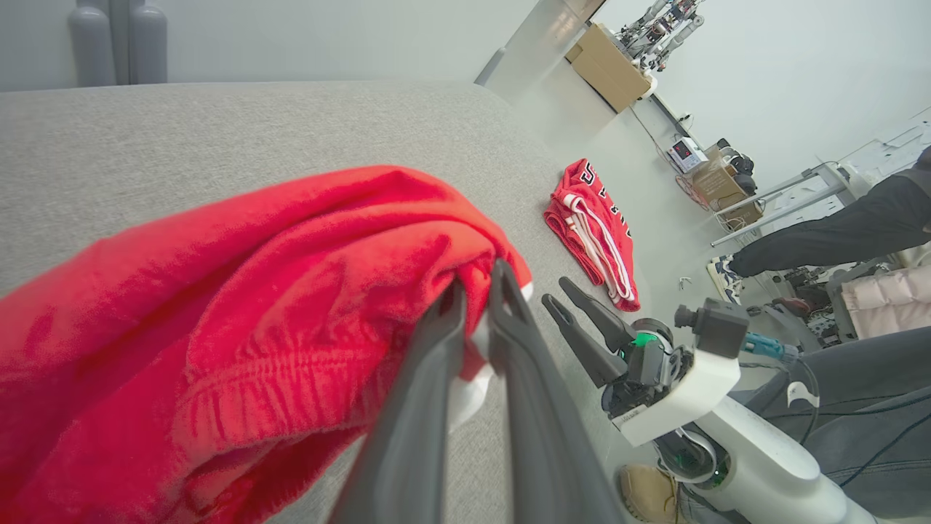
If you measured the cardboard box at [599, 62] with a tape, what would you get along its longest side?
A ruler laid along the cardboard box at [599, 62] would read about 0.6 meters.
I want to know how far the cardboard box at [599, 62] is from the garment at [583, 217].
From the cardboard box at [599, 62] to the garment at [583, 217] it is 2.5 meters.
